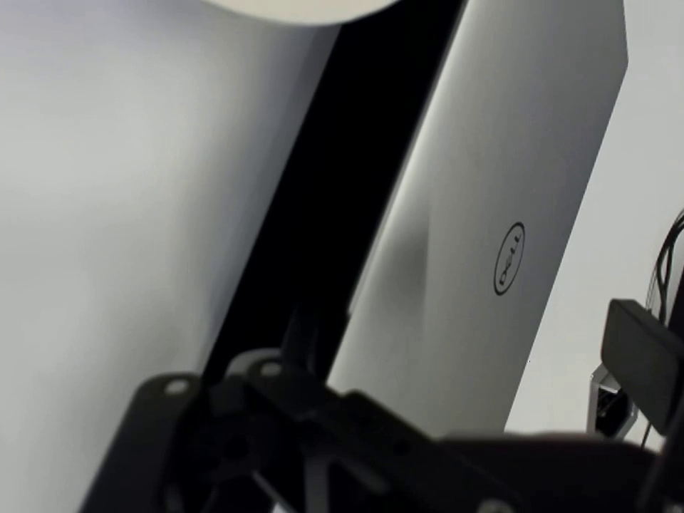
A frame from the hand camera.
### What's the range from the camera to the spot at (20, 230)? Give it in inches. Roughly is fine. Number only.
5

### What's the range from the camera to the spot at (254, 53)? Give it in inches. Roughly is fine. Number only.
7

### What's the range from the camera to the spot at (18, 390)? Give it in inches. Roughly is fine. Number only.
6

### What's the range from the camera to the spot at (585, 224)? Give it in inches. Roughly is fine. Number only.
17

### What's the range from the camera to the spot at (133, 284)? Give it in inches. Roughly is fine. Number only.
6

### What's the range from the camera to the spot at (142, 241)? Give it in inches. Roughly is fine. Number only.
6

